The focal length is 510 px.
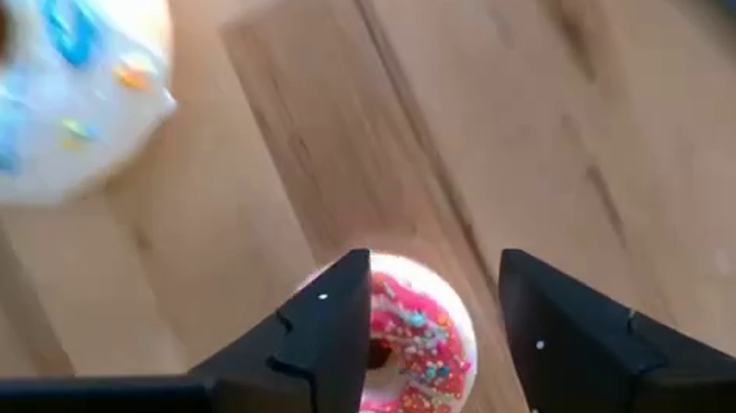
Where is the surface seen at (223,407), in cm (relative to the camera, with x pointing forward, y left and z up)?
(3.7, 1.0, -1.4)

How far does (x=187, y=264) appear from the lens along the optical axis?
148 millimetres

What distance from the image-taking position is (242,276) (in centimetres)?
14.5

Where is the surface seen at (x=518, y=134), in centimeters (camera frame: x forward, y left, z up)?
(11.9, -3.6, 1.7)

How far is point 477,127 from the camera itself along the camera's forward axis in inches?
4.76

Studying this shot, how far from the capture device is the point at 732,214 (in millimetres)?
112

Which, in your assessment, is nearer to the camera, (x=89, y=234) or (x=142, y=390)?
(x=142, y=390)

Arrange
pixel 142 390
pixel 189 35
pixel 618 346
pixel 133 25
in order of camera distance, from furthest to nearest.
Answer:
pixel 189 35 → pixel 133 25 → pixel 618 346 → pixel 142 390

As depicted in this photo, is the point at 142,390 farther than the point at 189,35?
No

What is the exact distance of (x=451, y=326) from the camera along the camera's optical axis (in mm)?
118

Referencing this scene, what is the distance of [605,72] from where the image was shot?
11.2 cm

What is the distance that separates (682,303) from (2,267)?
0.196 m

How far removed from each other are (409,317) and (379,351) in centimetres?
1.2

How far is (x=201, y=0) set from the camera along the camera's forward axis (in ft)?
0.428

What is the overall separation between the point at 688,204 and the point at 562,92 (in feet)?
0.129

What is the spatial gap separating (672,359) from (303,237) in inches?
3.77

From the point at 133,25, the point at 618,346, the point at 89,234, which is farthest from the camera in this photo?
the point at 89,234

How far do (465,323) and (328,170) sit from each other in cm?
5.1

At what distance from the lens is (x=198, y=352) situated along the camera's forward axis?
0.154m

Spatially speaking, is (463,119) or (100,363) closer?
(463,119)

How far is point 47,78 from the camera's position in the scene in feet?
0.367

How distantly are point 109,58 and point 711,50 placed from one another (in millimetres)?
132

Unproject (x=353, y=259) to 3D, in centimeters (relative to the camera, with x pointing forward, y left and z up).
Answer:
(10.0, 0.3, -1.0)
